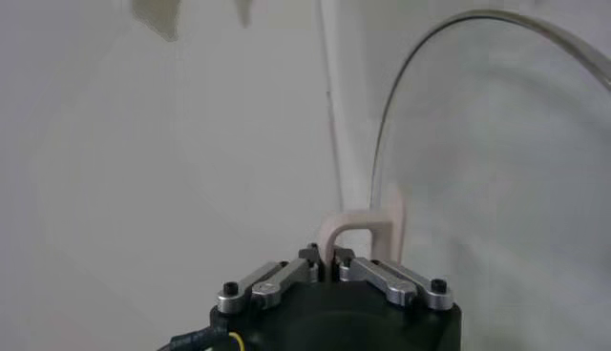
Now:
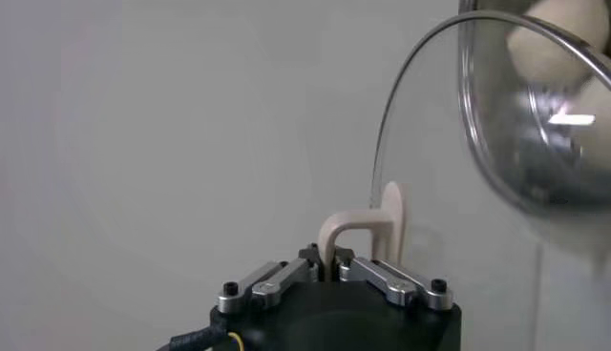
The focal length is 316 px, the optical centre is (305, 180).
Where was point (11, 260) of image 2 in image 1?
out of view
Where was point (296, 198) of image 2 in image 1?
[58, 134]
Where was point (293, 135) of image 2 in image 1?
[36, 56]
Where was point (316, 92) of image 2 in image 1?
[53, 0]
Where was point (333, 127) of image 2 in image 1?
[86, 43]
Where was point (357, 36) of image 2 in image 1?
out of view
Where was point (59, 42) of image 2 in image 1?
out of view
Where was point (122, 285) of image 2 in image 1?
out of view
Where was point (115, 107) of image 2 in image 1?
out of view
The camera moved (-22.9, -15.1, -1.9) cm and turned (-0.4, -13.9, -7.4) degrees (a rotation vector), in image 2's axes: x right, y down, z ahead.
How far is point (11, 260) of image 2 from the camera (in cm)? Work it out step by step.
Same point in image 1: out of view, so can't triangulate
Estimated depth ≈ 67.8 cm
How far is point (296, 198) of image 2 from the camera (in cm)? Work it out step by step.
Same point in image 1: (58, 134)
Lens distortion: small
Without the rotation = (58, 134) rotated by (0.4, 13.9, 7.4) degrees = (170, 115)
Shift in x = 170 - 296 = -126 px
Pixels from centre = 170 - 305 = -135 px
Depth = (focal length · move right - pixels from centre · move ahead) / shift = (316 · (-22.9) - (-135) · (-1.9)) / (-126) = (-7236.4 - 256.5) / (-126) = -7492.9 / (-126) = 59.5 cm
